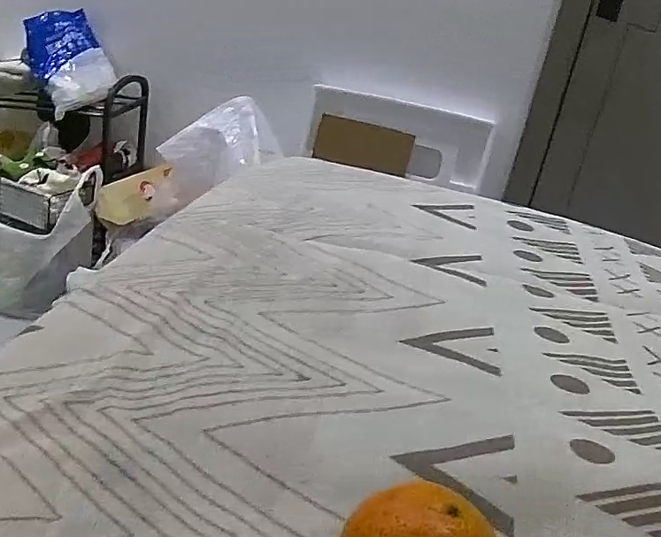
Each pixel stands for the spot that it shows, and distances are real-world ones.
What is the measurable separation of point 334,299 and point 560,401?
4.46 inches

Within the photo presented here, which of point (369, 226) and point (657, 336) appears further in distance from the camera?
point (369, 226)

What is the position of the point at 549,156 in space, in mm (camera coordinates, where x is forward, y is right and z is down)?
(1601, 542, -300)

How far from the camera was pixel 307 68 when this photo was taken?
1650 mm

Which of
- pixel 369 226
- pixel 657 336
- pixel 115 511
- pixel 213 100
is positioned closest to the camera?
pixel 115 511

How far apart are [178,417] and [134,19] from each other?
1.71 metres

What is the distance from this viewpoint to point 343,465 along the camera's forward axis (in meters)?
0.21

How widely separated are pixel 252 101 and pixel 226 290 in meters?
1.36

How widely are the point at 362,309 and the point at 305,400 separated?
80 millimetres

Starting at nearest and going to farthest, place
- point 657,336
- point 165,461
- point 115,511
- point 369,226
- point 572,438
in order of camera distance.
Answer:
1. point 115,511
2. point 165,461
3. point 572,438
4. point 657,336
5. point 369,226

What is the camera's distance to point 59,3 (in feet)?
5.54

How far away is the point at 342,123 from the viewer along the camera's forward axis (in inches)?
64.50

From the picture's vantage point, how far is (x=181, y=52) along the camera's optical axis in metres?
1.69

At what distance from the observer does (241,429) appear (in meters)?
0.22

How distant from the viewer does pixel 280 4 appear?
159.6 cm

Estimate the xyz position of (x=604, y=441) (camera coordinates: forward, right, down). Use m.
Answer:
(0.232, 0.106, 0.065)

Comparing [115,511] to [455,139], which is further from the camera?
[455,139]

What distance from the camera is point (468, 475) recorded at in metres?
0.21

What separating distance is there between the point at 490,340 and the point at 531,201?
1.45m

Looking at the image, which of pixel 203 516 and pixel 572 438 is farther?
pixel 572 438

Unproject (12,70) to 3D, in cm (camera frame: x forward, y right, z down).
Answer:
(162.4, -88.2, -58.0)

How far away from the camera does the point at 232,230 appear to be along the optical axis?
36.2 cm

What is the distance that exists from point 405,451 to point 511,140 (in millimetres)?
1507
